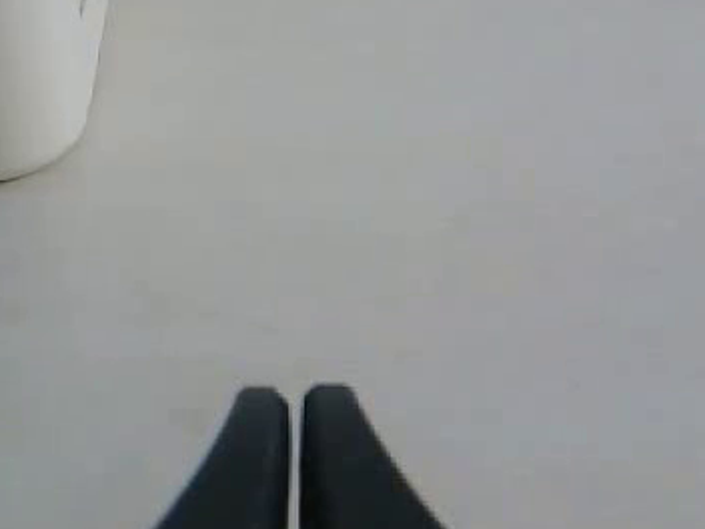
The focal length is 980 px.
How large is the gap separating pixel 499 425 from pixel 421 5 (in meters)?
0.34

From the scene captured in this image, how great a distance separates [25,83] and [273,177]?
0.12 m

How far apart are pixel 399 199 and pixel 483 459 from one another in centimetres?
14.8

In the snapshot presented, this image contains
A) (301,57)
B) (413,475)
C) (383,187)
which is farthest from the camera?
(301,57)

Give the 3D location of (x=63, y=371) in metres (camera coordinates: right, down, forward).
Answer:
(-0.107, 0.040, 0.367)

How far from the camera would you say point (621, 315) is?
390 mm

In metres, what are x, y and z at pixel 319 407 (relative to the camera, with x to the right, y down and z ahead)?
(-0.004, 0.016, 0.113)

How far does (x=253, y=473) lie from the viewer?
0.309ft

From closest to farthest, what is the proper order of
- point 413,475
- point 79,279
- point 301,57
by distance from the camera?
1. point 413,475
2. point 79,279
3. point 301,57

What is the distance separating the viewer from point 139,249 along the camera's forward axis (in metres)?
0.42

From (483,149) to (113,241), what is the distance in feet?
0.60

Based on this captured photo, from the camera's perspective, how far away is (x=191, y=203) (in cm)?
44.7

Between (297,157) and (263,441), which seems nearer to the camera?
(263,441)

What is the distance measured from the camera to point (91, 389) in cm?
36.0

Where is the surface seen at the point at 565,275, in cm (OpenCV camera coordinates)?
(8.7, 0.4, 40.9)

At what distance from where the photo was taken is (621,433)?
0.34 metres

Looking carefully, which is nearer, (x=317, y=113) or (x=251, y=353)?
(x=251, y=353)

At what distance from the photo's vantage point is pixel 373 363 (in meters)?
0.37

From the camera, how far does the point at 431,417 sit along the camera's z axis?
351 mm

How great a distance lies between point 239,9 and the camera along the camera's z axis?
23.82 inches

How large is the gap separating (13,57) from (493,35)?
28.0 cm

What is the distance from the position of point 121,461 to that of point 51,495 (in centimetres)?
2.4

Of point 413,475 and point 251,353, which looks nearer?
point 413,475
